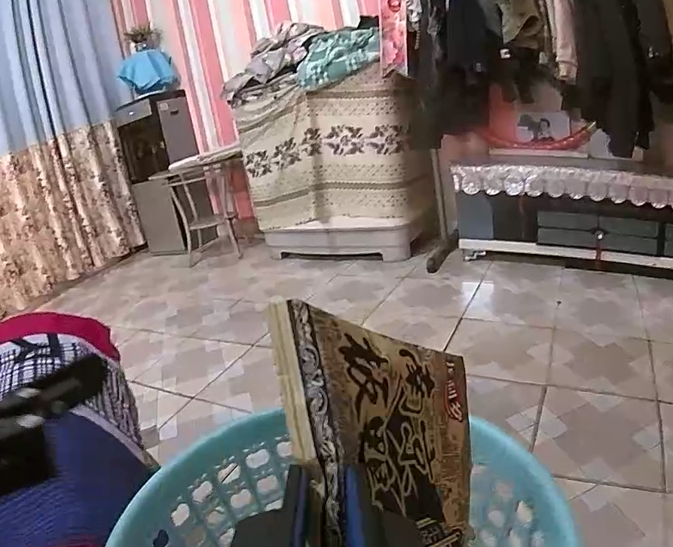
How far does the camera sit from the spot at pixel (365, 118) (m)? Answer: Roughly 1.793 m.
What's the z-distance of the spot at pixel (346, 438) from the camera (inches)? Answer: Roughly 4.9 in.
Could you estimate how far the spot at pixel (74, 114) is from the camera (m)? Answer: Roughly 2.491 m.
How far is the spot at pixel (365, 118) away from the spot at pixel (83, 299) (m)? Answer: Roughly 1.779 m.
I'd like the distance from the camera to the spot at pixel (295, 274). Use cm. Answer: Roughly 204.1 cm.
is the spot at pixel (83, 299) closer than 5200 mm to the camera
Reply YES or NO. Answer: YES.
